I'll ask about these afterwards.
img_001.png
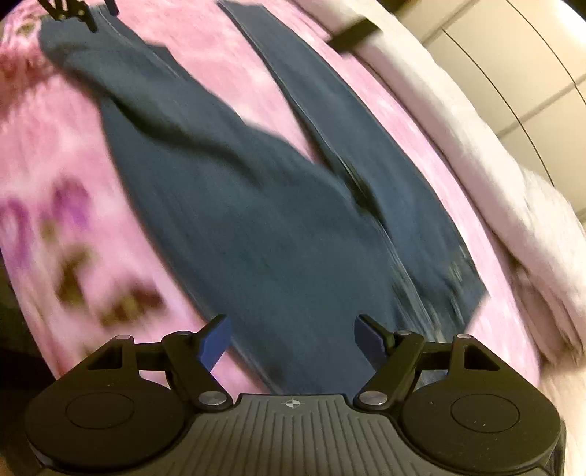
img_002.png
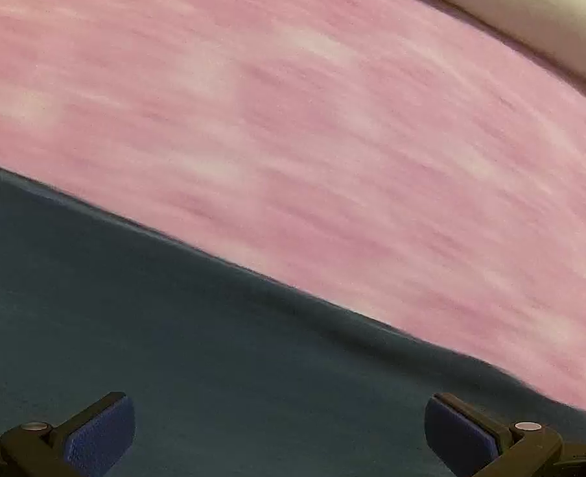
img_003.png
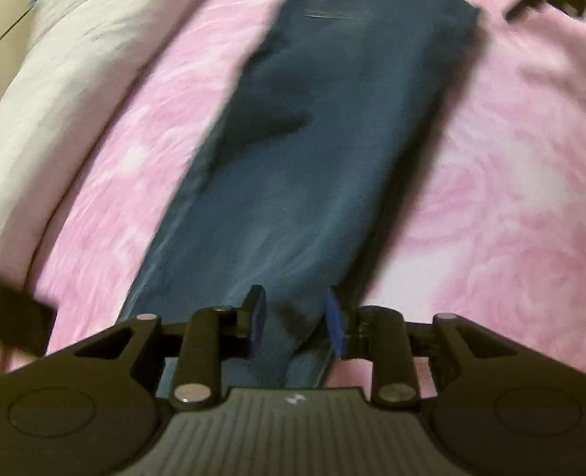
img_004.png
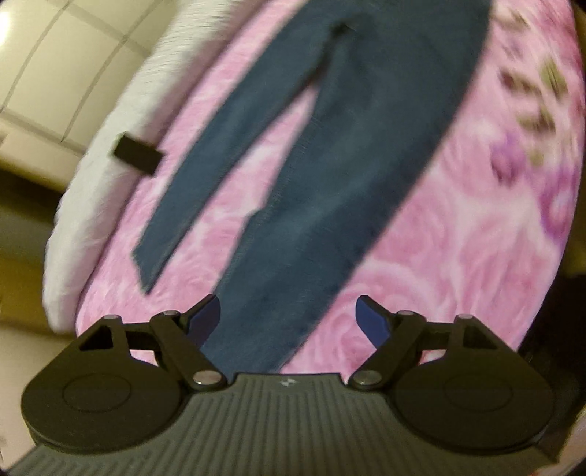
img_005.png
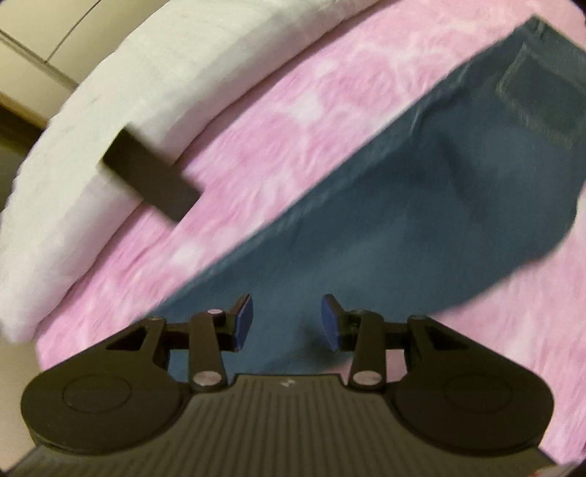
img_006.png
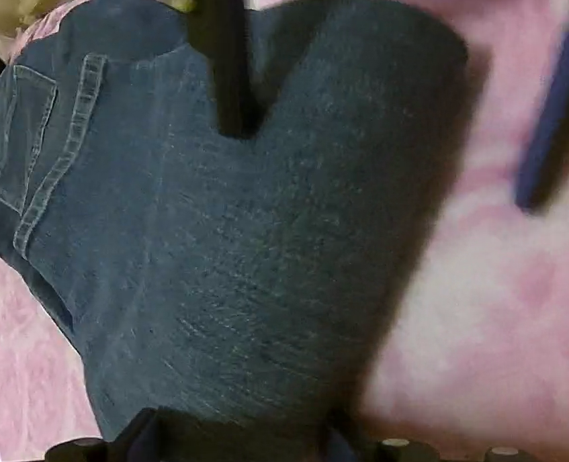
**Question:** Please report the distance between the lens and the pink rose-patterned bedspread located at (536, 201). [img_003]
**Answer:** 18.0 centimeters.

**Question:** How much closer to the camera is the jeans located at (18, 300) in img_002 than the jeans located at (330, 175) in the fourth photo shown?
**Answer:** 9.5 centimeters.

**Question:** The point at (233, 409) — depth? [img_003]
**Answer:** 6.1 centimeters.

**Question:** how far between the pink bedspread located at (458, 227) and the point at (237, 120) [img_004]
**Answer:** 41.7 centimeters.

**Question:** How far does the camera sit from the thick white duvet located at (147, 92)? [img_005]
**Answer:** 28.1 centimeters.

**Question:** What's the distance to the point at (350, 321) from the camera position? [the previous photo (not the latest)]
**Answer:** 10.7 centimeters.

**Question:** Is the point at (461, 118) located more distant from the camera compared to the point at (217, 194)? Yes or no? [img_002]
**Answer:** Yes.

